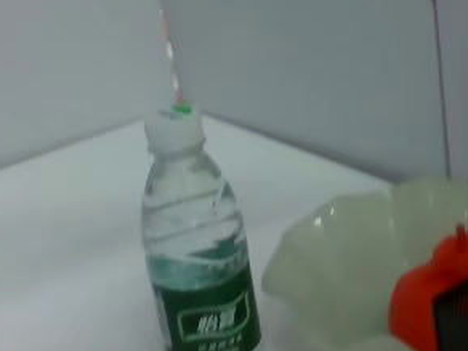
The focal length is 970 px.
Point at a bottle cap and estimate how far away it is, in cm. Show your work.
Location: (173, 129)
Endpoints: (148, 136), (201, 123)
Apparent size = √((201 - 148)² + (136 - 123)²) = 55 px
True size ≈ 3.0 cm
Depth = focal length · true size / apparent size = 970 · 3.0 / 55 = 52.9 cm
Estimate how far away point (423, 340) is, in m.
0.55
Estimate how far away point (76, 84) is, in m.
1.03
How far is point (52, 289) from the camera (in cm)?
73.4
